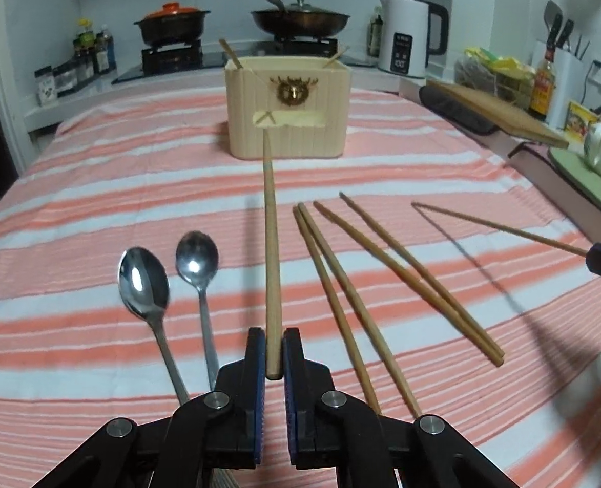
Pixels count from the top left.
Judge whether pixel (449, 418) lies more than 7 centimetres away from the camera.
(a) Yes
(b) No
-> (a) Yes
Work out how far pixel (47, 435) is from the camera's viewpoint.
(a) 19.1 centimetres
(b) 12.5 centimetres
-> (b) 12.5 centimetres
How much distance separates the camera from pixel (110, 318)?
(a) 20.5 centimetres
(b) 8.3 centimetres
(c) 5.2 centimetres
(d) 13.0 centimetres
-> (a) 20.5 centimetres
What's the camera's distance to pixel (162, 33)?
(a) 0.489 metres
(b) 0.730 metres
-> (b) 0.730 metres
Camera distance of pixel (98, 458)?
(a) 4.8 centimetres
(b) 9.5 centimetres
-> (a) 4.8 centimetres
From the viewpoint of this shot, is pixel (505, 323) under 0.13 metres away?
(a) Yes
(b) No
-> (b) No
